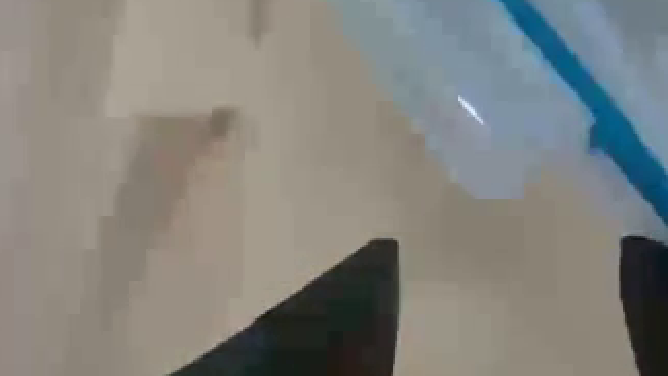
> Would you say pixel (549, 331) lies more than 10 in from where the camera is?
Nope.
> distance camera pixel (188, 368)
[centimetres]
About 6.8 cm.
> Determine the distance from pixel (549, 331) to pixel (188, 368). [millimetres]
About 116 mm.
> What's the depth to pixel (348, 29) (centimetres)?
About 20.6 cm.
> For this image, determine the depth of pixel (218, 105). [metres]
About 0.207 m.
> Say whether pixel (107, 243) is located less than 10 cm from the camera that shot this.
Nope.
